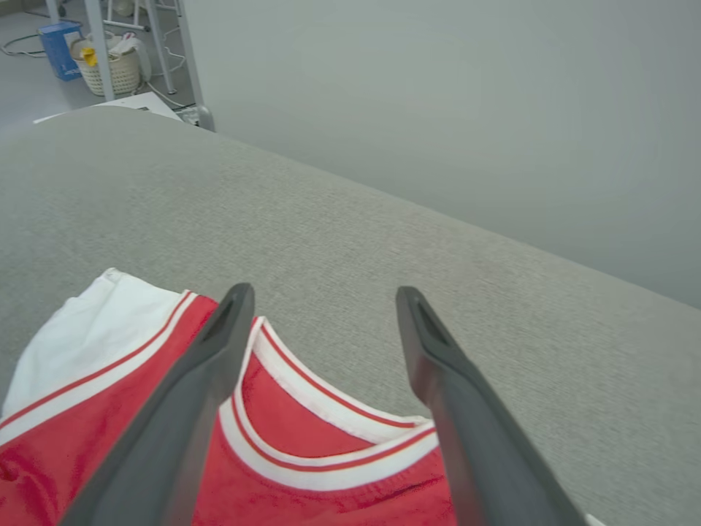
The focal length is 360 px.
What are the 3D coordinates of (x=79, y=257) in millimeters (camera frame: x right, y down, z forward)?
(-245, -5, 299)

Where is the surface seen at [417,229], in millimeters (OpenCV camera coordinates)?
(66, -34, 371)

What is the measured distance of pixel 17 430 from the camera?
192mm

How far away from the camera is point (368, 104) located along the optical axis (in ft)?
1.840

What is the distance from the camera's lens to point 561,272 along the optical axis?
0.357 metres

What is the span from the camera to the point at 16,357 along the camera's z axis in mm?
237

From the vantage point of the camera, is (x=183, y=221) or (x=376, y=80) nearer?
(x=183, y=221)

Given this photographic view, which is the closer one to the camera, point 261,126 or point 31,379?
point 31,379

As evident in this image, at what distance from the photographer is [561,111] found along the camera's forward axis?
44.3 cm

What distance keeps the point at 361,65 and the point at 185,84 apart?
107.9 centimetres

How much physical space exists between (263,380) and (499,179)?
1.455 ft

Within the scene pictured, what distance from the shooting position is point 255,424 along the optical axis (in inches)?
8.65

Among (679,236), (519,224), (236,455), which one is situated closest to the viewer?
(236,455)

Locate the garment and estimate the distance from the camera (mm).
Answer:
[299,416], 228 mm

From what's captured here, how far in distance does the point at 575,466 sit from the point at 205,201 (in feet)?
1.225

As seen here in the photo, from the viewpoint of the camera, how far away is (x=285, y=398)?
0.234 meters

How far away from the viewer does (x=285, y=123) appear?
2.197 feet
